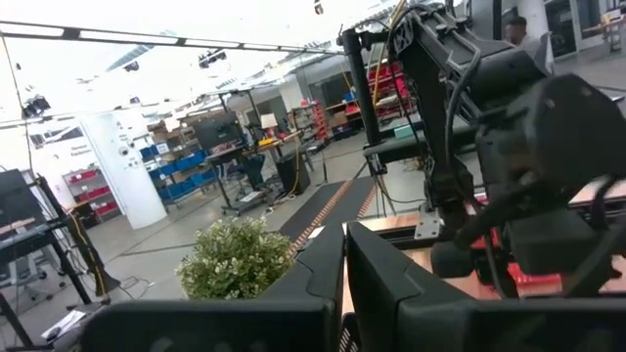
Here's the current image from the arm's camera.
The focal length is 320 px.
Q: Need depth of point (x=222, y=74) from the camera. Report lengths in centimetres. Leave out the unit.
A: 470.6
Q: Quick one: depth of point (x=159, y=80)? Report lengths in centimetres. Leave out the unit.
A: 444.7
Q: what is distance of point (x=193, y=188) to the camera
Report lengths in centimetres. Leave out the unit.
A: 475.8
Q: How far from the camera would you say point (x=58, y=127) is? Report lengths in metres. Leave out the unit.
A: 4.161
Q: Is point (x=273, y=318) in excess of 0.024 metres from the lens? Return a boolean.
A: True
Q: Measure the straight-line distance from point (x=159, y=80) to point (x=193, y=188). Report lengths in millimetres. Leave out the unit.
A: 1600
